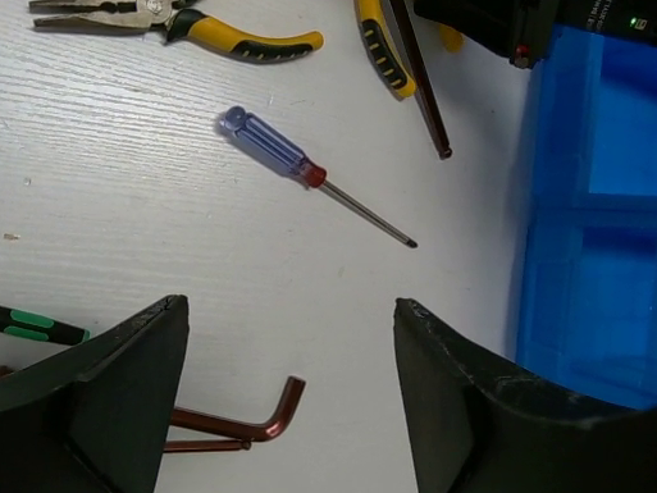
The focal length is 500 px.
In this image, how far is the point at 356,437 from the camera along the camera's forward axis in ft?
1.208

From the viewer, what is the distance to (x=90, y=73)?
0.262 meters

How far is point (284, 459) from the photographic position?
339 millimetres

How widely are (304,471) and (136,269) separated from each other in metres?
0.184

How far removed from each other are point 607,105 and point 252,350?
40.8 cm

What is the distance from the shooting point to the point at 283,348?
0.332 metres

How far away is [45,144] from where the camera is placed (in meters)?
0.254

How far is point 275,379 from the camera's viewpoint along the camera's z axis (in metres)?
0.331

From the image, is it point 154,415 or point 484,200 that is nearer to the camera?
point 154,415

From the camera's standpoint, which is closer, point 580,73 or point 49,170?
point 49,170

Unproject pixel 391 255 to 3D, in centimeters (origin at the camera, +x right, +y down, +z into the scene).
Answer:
(4.6, 0.7, 37.1)

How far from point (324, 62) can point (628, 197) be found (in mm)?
240

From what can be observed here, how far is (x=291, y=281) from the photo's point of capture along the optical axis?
0.331 metres

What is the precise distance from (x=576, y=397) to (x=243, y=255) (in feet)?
0.830

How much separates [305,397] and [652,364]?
1.277 ft

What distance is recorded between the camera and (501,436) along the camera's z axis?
2.63 inches

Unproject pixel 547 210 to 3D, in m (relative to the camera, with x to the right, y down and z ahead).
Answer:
(0.176, -0.029, 0.411)

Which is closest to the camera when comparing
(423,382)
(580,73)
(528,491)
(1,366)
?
(528,491)

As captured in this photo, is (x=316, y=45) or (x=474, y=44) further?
(x=474, y=44)

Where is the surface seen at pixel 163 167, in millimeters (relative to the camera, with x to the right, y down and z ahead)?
(-95, -45, 285)

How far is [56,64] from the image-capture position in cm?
25.3

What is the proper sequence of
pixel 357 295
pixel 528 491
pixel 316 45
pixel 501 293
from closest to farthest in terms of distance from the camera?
1. pixel 528 491
2. pixel 316 45
3. pixel 357 295
4. pixel 501 293

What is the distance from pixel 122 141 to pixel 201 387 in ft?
0.501
